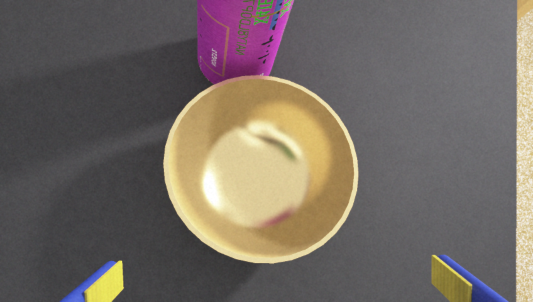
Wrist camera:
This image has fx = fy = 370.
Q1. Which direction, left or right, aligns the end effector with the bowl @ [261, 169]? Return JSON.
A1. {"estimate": "left"}

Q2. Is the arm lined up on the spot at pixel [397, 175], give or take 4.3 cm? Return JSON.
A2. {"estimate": false}

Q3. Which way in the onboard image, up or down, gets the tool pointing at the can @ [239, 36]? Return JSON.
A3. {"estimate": "up"}

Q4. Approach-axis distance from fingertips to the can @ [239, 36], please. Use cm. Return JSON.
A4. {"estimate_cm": 13.2}

